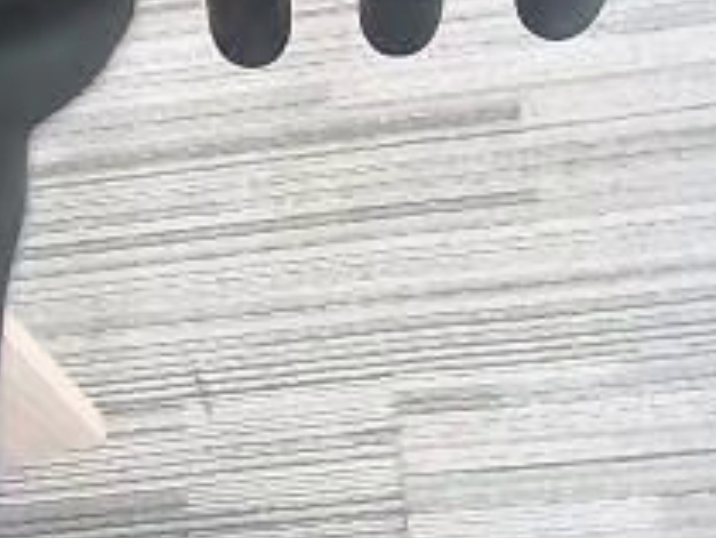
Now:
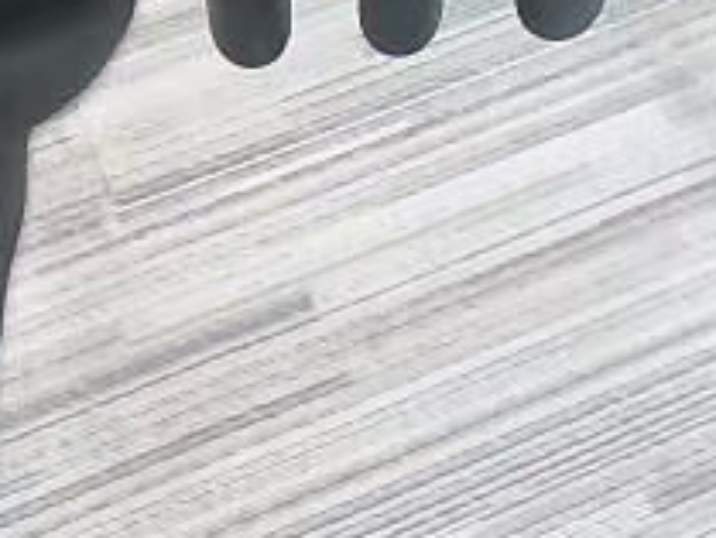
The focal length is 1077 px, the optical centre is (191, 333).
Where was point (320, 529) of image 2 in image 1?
[465, 325]
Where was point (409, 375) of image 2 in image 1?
[599, 208]
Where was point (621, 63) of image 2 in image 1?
out of view
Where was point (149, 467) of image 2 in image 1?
[315, 227]
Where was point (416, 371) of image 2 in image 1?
[608, 206]
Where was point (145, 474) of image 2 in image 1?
[310, 232]
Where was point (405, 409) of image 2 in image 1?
[585, 239]
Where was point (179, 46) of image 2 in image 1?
out of view
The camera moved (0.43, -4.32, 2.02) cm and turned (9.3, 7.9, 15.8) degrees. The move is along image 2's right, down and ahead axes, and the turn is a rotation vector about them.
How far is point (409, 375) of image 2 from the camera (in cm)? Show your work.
Match in image 1: (599, 208)
Lens distortion: small
Without the rotation = (599, 208) rotated by (-9.3, -7.9, -15.8) degrees = (411, 302)
Shift in y = 302 − 375 = -73 px
Pixels from centre = 302 − 333 = -31 px
Depth = (focal length × move down − pixels from centre × move ahead) / shift = (1077 × (-4.32) − (-31) × 2.02) / (-73) = (-4652.64 − (-62.62)) / (-73) = -4590.02 / (-73) = 62.9 cm
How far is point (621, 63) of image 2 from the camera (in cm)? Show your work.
Match in image 1: out of view, so can't triangulate
Estimated depth ≈ 73.8 cm
